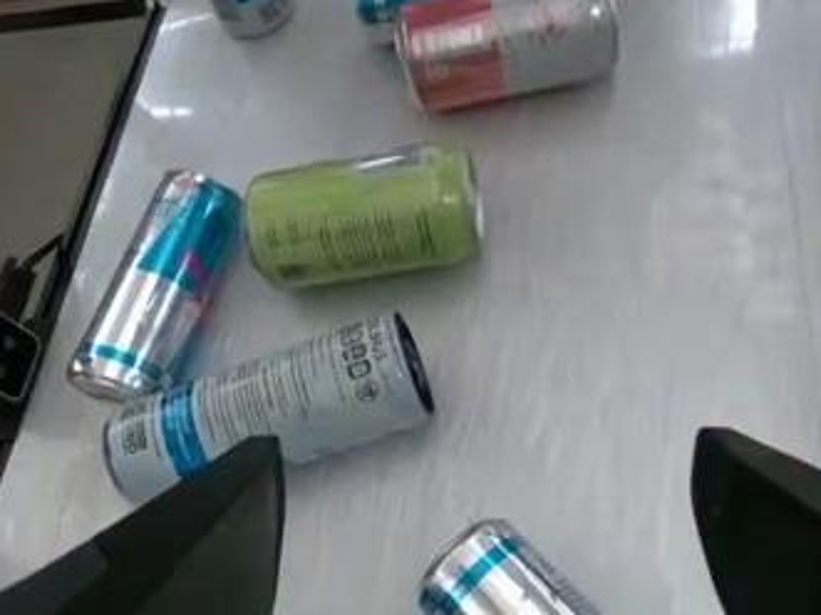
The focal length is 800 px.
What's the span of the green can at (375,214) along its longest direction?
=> 12.0cm
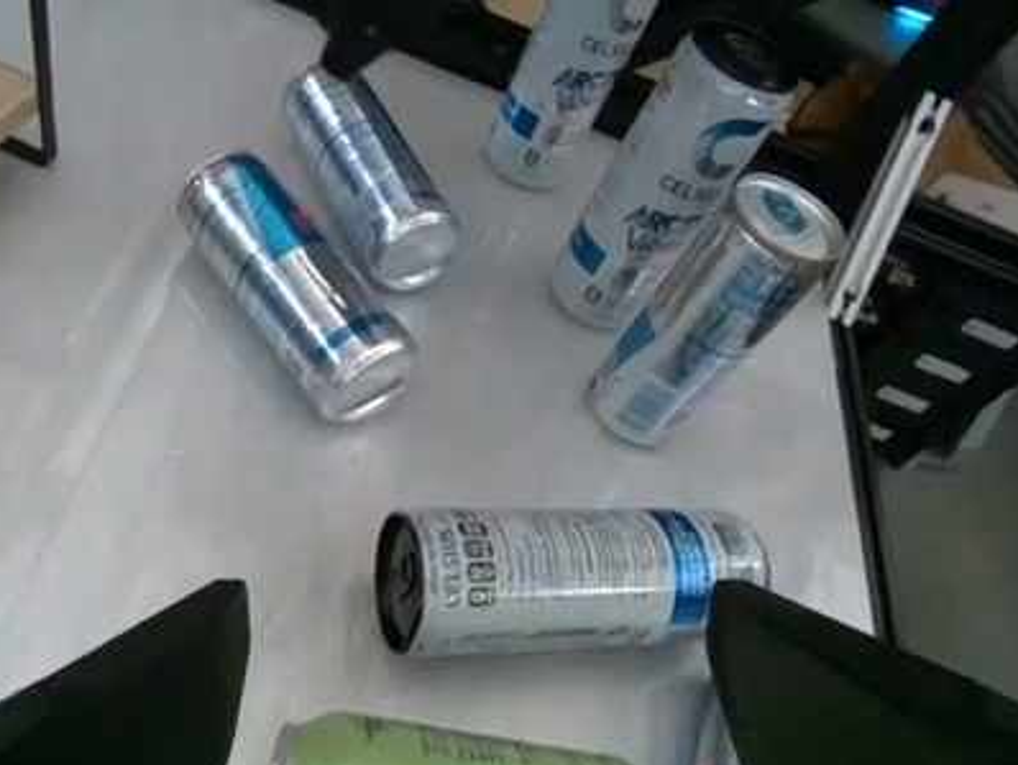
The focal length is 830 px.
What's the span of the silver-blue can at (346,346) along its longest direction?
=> 14.4cm
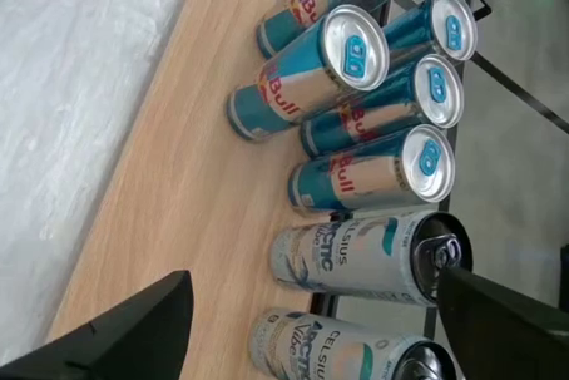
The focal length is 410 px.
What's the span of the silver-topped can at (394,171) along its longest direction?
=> 13.9cm
